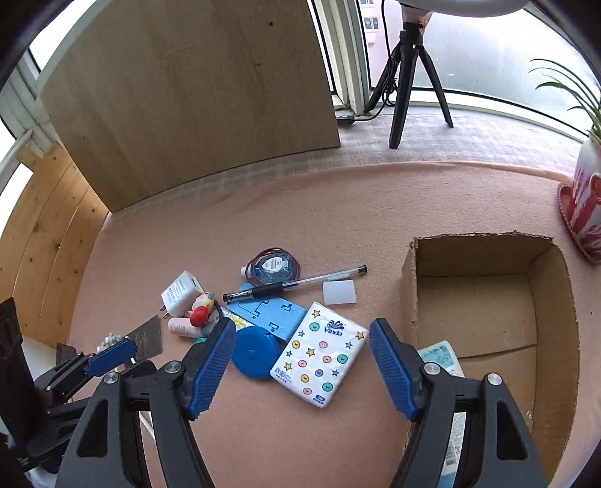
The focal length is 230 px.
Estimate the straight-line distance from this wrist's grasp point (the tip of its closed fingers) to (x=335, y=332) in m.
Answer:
0.057

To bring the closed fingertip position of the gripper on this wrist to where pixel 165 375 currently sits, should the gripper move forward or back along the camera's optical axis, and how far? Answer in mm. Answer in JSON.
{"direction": "back", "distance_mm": 64}

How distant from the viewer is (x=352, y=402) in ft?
0.558

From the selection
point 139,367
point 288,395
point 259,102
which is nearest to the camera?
point 139,367

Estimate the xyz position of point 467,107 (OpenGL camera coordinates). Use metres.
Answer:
(0.336, 0.310, -0.301)

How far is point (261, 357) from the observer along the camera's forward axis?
189 millimetres

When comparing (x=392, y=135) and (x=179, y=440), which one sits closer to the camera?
(x=179, y=440)

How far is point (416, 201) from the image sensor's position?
0.241 metres

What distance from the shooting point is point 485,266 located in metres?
0.168

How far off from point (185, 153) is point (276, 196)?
197 mm

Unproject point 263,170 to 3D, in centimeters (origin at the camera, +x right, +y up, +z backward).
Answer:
(-5.8, 13.8, -33.4)

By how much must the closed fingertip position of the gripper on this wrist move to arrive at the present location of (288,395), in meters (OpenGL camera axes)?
(-0.013, -0.087, -0.056)

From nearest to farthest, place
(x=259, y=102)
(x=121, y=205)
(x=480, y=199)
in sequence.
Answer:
(x=480, y=199), (x=259, y=102), (x=121, y=205)

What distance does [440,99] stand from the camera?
0.252m

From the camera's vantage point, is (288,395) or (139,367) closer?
(139,367)

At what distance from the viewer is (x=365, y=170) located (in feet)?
0.897

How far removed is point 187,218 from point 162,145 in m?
0.150

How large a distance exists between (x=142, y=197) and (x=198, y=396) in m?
0.503

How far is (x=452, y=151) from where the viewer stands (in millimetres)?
267

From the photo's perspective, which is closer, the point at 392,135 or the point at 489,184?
the point at 489,184

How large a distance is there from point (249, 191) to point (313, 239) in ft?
0.424

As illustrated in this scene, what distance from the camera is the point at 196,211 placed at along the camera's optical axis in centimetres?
32.9

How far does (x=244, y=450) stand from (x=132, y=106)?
50.4 centimetres

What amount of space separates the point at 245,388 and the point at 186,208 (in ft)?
0.938

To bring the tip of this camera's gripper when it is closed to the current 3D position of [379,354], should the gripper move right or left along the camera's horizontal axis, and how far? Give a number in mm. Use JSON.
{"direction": "right", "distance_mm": 35}

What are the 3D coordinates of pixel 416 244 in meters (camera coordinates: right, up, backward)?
(0.084, 0.011, -0.154)

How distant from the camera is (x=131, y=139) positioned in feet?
0.968
